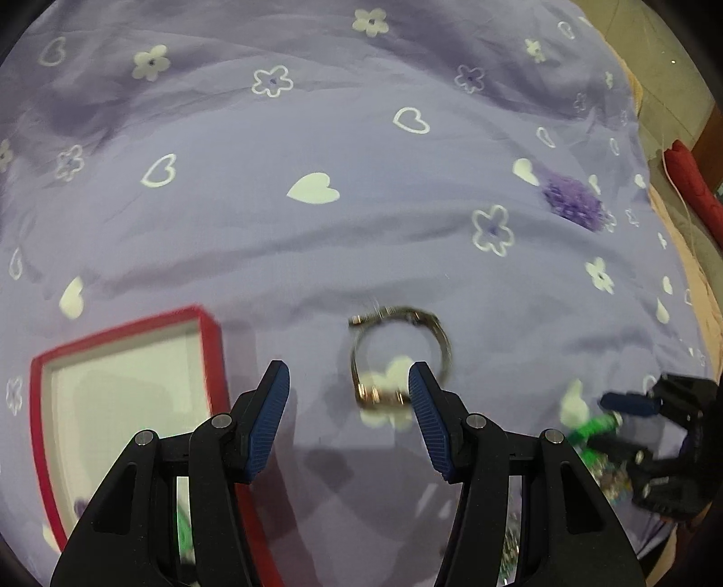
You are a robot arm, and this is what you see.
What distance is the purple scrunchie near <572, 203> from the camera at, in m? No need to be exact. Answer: About 0.21 m.
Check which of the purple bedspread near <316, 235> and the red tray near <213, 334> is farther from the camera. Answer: The purple bedspread.
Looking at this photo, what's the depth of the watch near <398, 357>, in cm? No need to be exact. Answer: About 16 cm.
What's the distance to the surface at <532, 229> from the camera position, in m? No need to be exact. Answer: About 0.20 m.
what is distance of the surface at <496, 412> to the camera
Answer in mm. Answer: About 146 mm.
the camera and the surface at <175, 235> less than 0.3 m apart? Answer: Yes.
